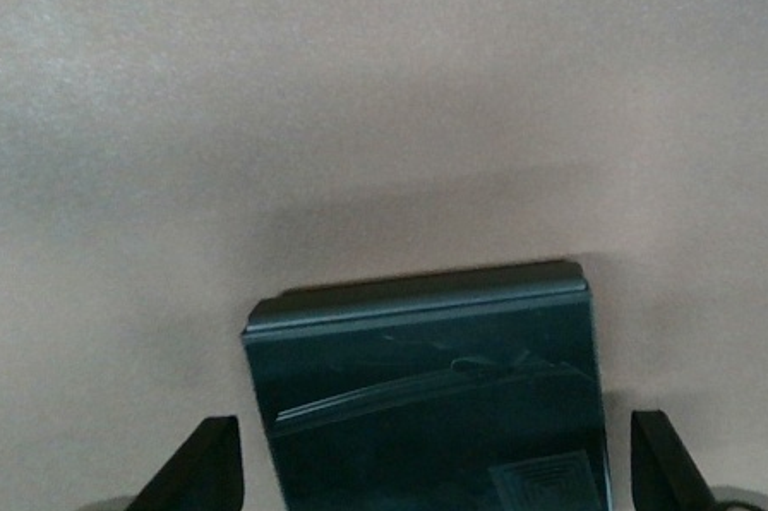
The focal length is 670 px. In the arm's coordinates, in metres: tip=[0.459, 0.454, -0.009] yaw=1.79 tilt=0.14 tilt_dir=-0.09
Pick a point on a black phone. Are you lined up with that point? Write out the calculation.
Black phone: pixel (432, 439)
Where the gripper would land: (436, 426)
Error right in the image: about 0.002 m
Error up in the image: about 0.014 m
Image right, in the arm's axes = (cos(yaw), sin(yaw)) = (cos(1.79), sin(1.79)) = (-0.217, 0.976)
Image up, in the arm's axes = (-sin(yaw), cos(yaw)) = (-0.976, -0.217)
Move = error right * image right + error up * image up = 0.002 * (-0.217, 0.976) + 0.014 * (-0.976, -0.217) = (-0.014, -0.001) m
Goal = tip + move = (0.459, 0.454) + (-0.014, -0.001) = (0.445, 0.453) m
Distance to move = sqrt((-0.014)^2 + (-0.001)^2) = 0.014 m
Lined up (within 0.02 m)? 0.014 < 0.02, so yes
